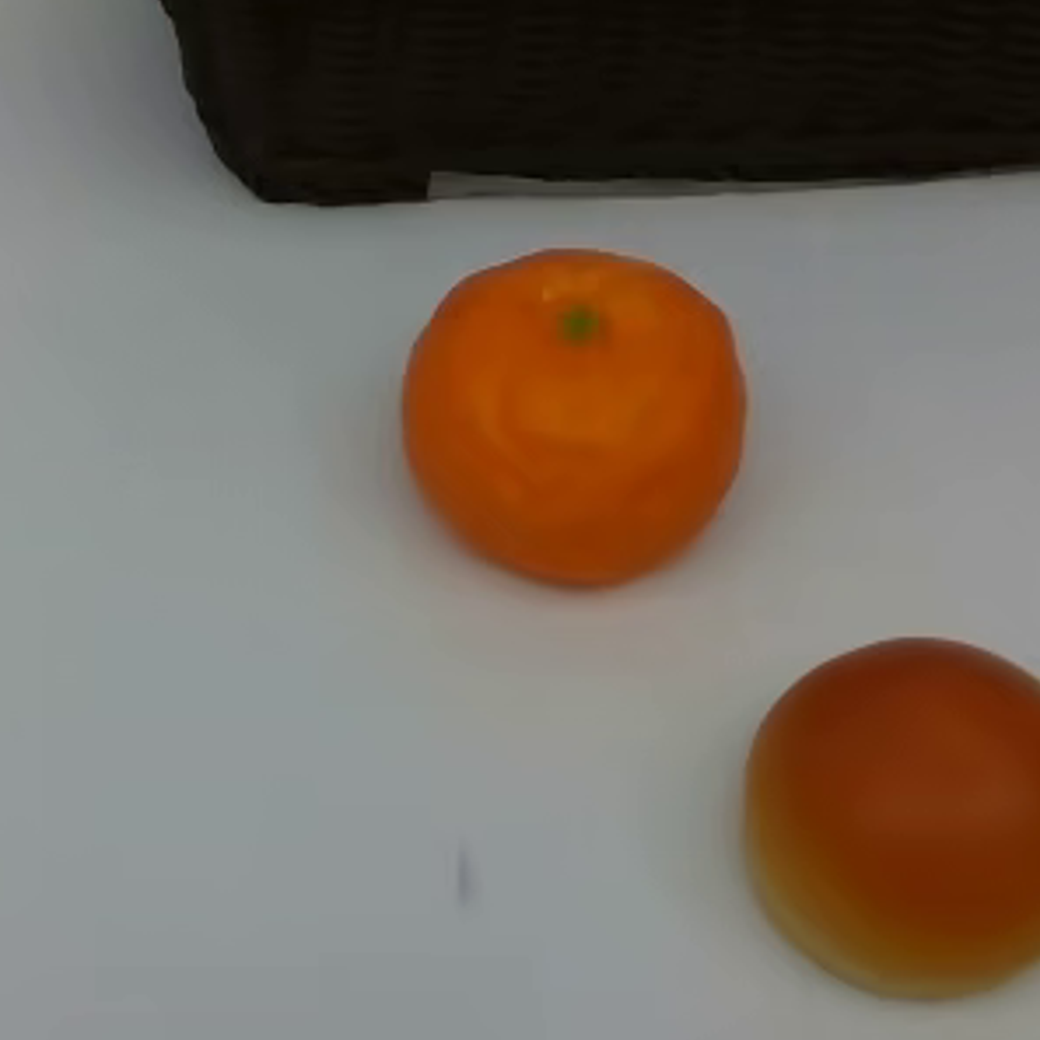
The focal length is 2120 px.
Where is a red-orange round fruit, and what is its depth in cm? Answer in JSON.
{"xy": [926, 817], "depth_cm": 35.6}
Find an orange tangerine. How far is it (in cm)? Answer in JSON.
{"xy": [569, 418], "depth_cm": 41.2}
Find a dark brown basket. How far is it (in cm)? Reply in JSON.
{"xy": [709, 61], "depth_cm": 46.8}
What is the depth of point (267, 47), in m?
0.457
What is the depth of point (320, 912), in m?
0.390
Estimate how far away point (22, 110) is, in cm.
52.1
